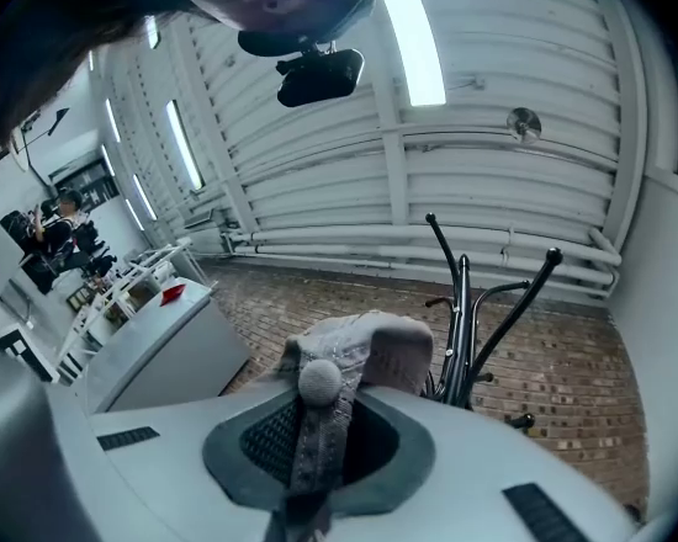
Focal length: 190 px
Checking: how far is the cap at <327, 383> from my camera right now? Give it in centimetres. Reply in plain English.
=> From the lens, the cap at <327, 383> is about 7.5 centimetres away.
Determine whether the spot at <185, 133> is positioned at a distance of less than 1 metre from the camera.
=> Nope
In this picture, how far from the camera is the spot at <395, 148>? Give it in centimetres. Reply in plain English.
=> In camera coordinates, the spot at <395, 148> has a depth of 119.1 centimetres.
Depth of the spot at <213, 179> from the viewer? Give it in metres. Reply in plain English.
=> The camera is separated from the spot at <213, 179> by 2.023 metres.
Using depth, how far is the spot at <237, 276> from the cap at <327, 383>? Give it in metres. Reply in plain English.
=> Going straight from the spot at <237, 276> to the cap at <327, 383> covers 2.324 metres.
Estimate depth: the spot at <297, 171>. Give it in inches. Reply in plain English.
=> The range from the camera to the spot at <297, 171> is 67.4 inches.
